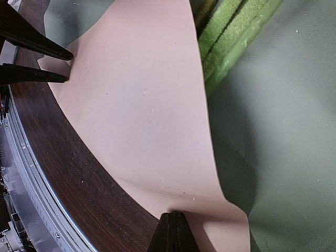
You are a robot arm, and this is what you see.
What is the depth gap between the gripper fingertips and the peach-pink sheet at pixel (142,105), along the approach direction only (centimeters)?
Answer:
Still 3.1 cm.
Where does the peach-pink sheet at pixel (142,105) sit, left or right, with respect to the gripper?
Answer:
That's left.
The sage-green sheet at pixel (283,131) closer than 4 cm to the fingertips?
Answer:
no
